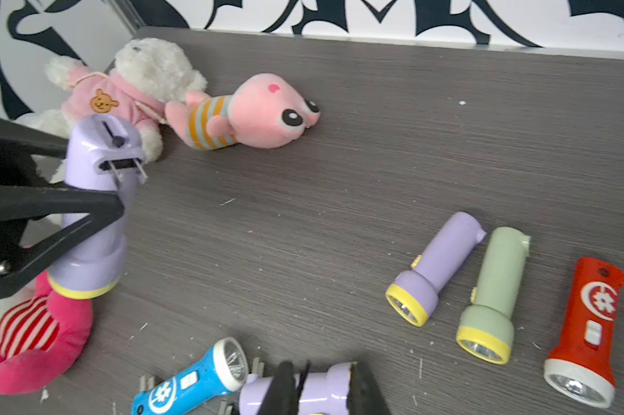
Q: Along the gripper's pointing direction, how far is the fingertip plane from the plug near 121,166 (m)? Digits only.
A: 0.117
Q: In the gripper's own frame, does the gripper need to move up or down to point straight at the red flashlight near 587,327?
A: down
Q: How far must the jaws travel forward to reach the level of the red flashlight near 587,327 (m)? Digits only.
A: 0.153
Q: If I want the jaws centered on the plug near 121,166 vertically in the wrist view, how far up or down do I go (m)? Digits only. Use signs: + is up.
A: +0.003
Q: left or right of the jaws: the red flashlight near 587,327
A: right
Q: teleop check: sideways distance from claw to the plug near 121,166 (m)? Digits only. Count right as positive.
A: -0.119
